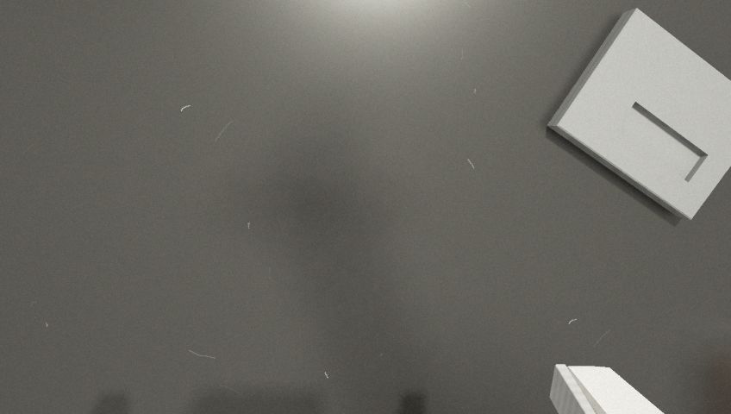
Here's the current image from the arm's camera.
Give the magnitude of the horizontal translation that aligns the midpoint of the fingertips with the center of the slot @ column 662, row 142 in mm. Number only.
142

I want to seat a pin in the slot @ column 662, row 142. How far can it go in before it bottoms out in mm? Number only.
3

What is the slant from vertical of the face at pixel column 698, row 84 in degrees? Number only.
90

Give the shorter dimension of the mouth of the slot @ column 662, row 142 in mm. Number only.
13

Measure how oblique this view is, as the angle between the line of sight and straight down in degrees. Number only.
11

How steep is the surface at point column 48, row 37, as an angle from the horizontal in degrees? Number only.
0

